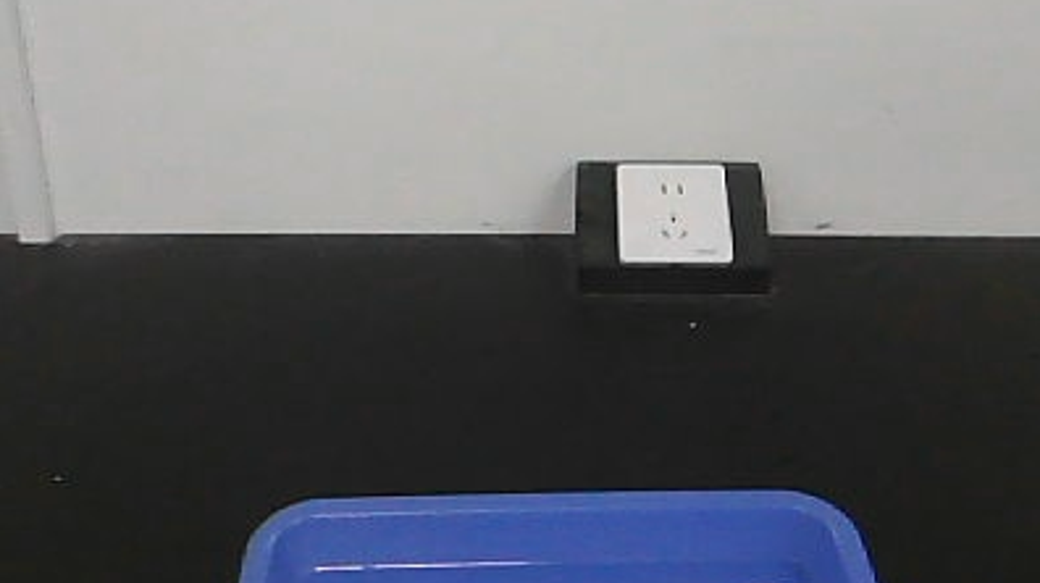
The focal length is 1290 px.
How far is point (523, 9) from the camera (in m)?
0.983
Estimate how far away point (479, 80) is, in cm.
101.0
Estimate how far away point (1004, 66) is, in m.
1.005
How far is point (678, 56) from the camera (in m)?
0.997
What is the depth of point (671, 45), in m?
0.995
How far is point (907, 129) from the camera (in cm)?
101.9
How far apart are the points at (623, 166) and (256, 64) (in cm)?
29.6
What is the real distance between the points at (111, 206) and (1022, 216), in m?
0.746
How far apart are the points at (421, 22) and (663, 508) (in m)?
0.426
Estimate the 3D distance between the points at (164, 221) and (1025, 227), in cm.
70.6
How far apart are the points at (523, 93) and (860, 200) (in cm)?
28.7
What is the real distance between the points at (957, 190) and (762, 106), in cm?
17.9
